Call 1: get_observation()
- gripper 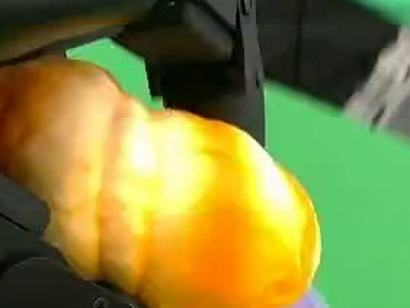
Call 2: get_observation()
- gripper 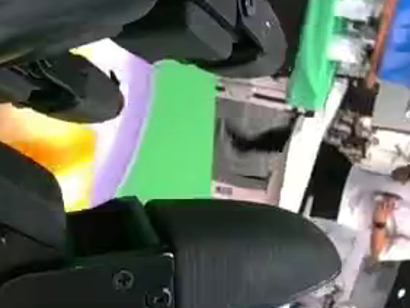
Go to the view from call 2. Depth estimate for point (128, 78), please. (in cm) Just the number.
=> 40.5
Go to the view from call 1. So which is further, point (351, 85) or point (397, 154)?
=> point (351, 85)
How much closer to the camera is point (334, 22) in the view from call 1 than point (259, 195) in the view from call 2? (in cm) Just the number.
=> 53.0
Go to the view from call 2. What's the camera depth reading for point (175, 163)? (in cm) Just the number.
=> 61.0
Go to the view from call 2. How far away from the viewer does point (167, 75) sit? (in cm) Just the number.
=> 53.1
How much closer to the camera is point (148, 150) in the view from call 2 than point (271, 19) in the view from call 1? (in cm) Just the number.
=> 41.5
